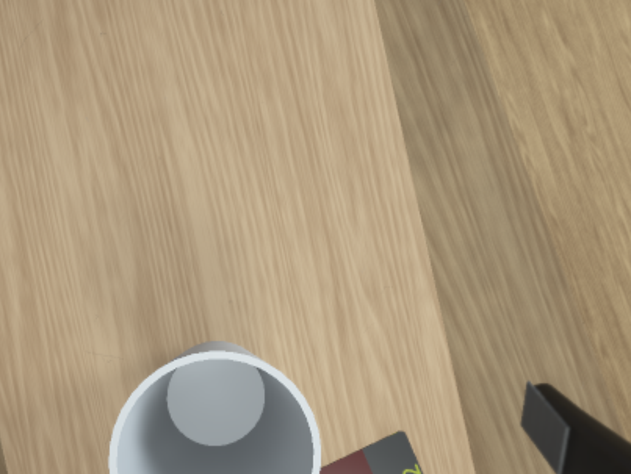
- the spot at pixel 346,321 distance from lens: 31.9 centimetres
- the cup located at 215,456 distance to camera: 29.4 centimetres
- the spot at pixel 370,340 depth value: 32.2 centimetres
- range to the spot at pixel 486,127: 33.3 centimetres
- Distance (the spot at pixel 268,150, the cup located at 215,456): 16.3 centimetres
- camera-to-spot at pixel 152,143 distance: 29.9 centimetres
- distance from camera to the spot at pixel 268,150: 31.0 centimetres
